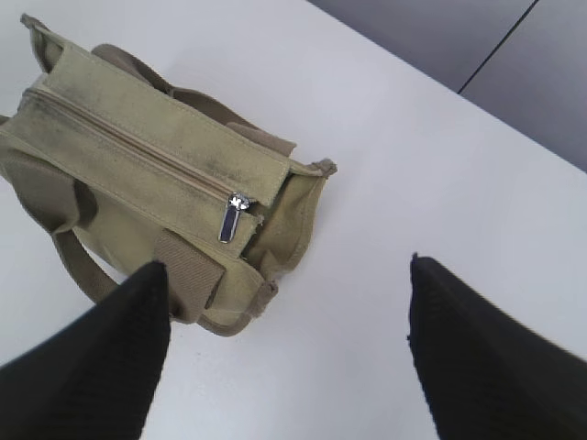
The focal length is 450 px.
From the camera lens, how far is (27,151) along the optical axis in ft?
1.021

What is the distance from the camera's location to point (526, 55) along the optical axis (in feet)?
2.002

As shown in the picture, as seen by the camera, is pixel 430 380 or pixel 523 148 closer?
pixel 430 380

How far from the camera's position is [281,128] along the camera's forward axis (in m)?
0.499

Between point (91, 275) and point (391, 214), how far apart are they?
306 millimetres

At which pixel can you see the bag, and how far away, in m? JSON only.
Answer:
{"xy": [119, 174], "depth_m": 0.316}

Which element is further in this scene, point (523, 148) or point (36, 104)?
point (523, 148)

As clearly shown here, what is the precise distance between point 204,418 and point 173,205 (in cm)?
22.6

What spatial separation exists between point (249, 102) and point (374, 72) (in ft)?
0.488

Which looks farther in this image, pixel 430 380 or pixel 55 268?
pixel 55 268

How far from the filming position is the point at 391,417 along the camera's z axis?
425 millimetres

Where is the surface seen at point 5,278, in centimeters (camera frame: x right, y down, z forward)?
(-28.6, 7.4, 44.8)

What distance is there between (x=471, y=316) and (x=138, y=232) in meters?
0.305

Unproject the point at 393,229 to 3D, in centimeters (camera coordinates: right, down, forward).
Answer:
(10.3, 2.8, 47.4)

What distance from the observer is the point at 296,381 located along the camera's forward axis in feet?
1.414

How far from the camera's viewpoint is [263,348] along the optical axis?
43.9 cm

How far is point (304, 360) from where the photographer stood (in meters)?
0.436

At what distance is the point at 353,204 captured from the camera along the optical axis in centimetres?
47.9
